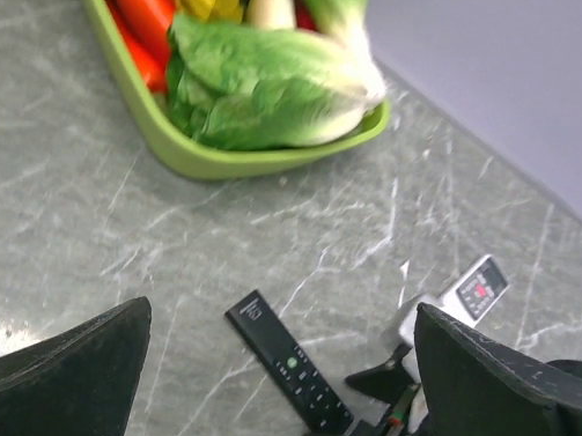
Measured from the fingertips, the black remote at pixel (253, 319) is 0.256 m away.
